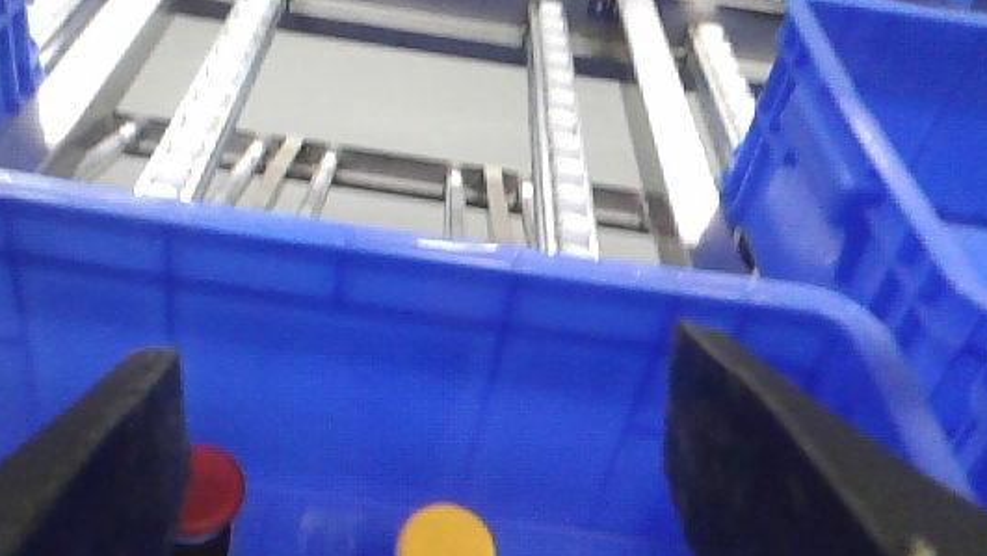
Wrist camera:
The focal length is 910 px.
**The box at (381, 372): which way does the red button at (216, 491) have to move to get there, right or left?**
right

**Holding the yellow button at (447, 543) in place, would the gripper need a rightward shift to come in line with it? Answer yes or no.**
yes

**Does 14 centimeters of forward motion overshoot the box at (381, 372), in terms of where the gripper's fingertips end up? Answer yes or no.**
no

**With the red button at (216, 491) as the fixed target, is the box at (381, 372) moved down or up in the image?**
down

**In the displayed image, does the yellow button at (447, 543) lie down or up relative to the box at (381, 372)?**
down

